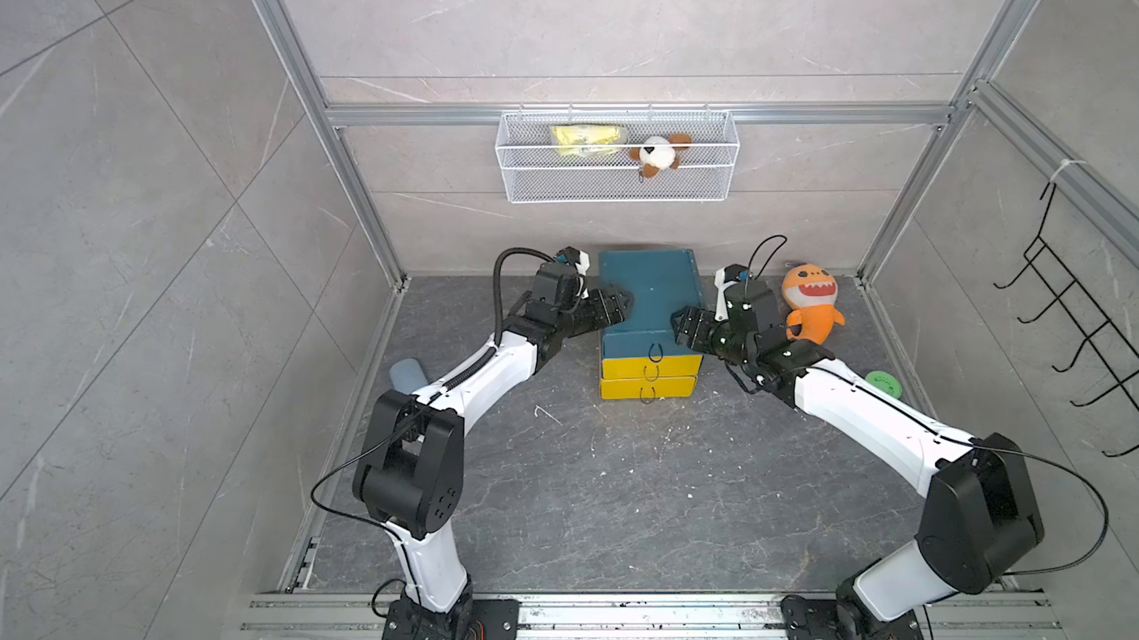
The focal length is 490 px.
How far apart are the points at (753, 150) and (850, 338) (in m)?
0.474
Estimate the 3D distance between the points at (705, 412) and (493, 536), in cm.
45.6
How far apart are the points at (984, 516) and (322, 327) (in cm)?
104.9
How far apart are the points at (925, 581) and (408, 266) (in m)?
1.187
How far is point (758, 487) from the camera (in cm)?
89.1
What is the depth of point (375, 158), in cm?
102.3
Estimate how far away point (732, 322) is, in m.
0.674
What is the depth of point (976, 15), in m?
0.827
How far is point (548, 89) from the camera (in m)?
0.915
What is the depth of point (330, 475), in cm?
43.8
